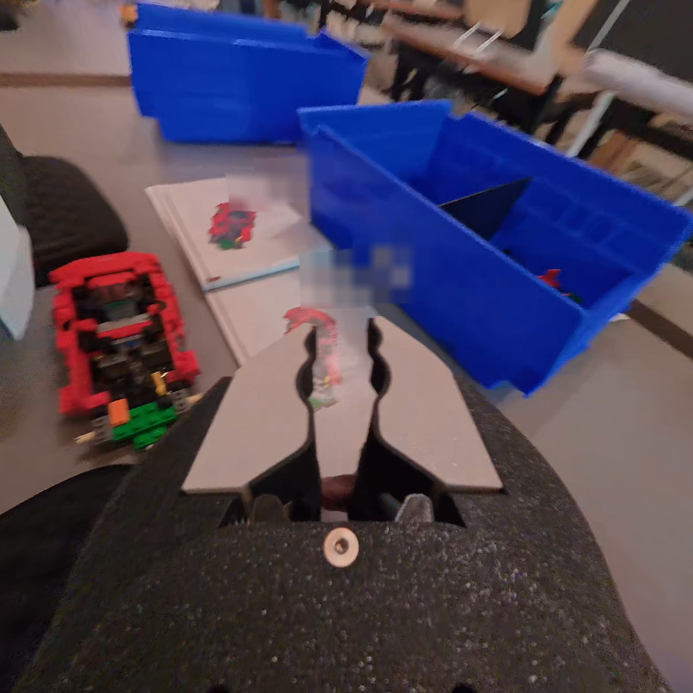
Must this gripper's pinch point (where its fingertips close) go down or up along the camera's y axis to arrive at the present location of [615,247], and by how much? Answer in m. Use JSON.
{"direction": "up", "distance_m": 0.085}

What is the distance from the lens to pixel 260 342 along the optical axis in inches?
8.93

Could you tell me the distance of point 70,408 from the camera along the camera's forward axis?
0.527 feet

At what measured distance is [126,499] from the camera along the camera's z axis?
0.199ft

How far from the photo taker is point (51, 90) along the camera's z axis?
430 mm

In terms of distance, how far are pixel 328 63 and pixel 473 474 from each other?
1.644ft

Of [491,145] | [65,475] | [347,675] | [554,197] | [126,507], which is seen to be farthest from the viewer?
[491,145]

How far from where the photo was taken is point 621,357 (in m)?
0.282

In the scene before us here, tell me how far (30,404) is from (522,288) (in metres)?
0.299

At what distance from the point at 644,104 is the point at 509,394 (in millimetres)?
358

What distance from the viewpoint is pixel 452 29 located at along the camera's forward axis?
6.158 feet

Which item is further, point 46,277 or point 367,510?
point 46,277

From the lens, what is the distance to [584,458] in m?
0.212

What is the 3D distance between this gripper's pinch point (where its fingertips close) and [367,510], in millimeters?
109

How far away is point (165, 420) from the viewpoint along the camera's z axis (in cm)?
17.2

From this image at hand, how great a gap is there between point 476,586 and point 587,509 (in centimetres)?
21.2

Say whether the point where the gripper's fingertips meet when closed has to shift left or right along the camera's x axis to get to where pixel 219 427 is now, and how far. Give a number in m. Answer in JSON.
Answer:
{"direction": "left", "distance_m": 0.032}

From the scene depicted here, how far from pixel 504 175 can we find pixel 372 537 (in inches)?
15.61

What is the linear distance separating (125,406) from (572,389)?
0.333 m

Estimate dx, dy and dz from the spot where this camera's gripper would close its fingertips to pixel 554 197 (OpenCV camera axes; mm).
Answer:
(216, -144, 156)

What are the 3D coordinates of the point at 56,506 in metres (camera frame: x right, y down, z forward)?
(-0.136, 0.075, 0.137)

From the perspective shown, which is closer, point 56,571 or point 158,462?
point 158,462

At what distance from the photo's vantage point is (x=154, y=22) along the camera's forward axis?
0.423 meters

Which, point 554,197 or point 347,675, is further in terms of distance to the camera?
point 554,197

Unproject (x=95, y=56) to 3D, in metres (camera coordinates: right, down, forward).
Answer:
(-0.444, -0.514, 0.515)

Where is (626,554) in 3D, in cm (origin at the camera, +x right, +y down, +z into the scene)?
(17.1, 12.7, 17.7)

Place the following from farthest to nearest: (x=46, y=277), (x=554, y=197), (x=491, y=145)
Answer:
1. (x=491, y=145)
2. (x=554, y=197)
3. (x=46, y=277)
